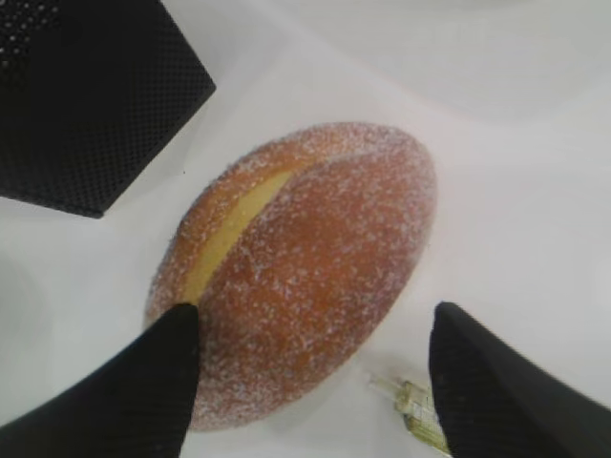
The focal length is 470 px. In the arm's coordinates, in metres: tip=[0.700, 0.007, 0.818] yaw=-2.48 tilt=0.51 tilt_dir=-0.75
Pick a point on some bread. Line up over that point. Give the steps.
Bread: pixel (306, 278)
Going straight down, the gripper lands at: (315, 337)
Gap right in the image ≈ -0.002 m
Gap up in the image ≈ 0.015 m
Image right, in the arm's axes = (cos(yaw), sin(yaw)) = (cos(-2.48), sin(-2.48)) = (-0.789, -0.614)
Image up, in the arm's axes = (-sin(yaw), cos(yaw)) = (0.614, -0.789)
Move = gap right × image right + gap up × image up = -0.002 × (-0.789, -0.614) + 0.015 × (0.614, -0.789) = (0.011, -0.011) m
New position = tip + move = (0.700, 0.007) + (0.011, -0.011) = (0.711, -0.004) m
Length of the move = √(0.011² + (-0.011)²) = 0.016 m
Lined up before the move (within 0.02 m)? 0.016 < 0.02, so yes
